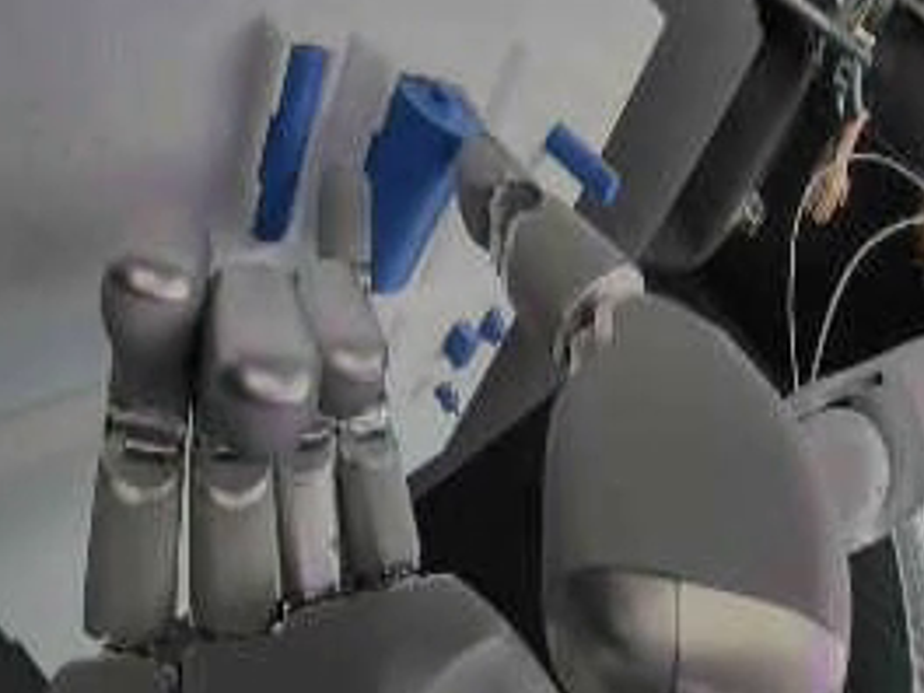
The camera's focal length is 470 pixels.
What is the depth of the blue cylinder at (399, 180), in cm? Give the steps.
Real size ~ 2.7 cm
Opposite edges: (364, 165), (444, 200)
Size in the image = sqrt((444 - 364)**2 + (200 - 165)**2) = 87 px
Distance from the camera = focal length * real size / size in the image = 470 * 2.7 / 87 = 14.6 cm
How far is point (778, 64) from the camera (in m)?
0.969
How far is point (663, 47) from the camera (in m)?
0.298
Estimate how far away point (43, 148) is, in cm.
8.9
